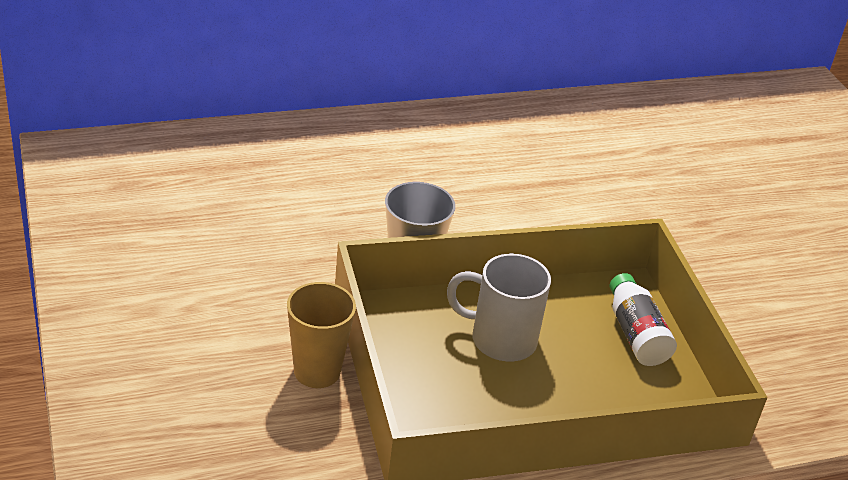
[request] camera to the mug near column 504, row 314 distance pls
A: 1.38 m
B: 2.05 m
C: 0.62 m
D: 0.93 m
[reply] A: 1.38 m
[request] What is the distance between the camera and the cup near column 318, row 343?
A: 0.30 m
B: 0.62 m
C: 1.31 m
[reply] C: 1.31 m
[request] From the camera's point of view, is the bottle near column 641, row 321 more than 3 m away?
A: No
B: Yes
[reply] A: No
